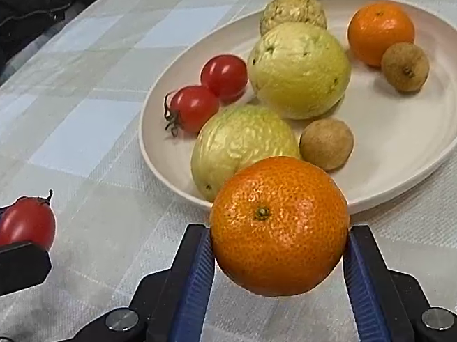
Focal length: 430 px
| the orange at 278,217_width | 1.6 inches |
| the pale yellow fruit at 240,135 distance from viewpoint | 7.7 inches |
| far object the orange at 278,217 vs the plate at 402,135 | the plate |
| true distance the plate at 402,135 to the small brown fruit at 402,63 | 1.7 inches |
